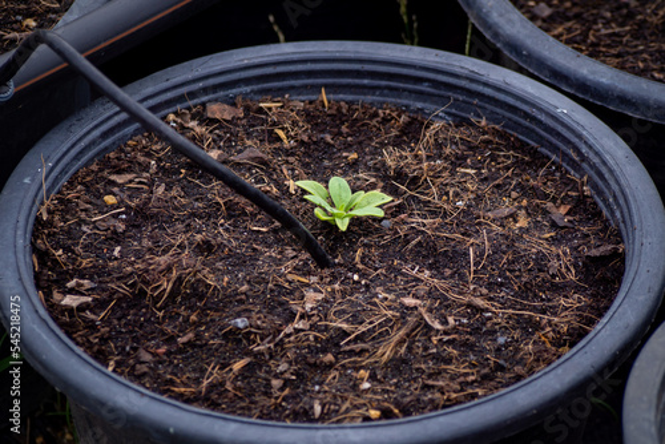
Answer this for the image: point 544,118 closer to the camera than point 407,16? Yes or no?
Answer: yes
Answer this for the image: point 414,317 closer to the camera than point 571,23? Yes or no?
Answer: yes
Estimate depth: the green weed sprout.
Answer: 61.2 centimetres
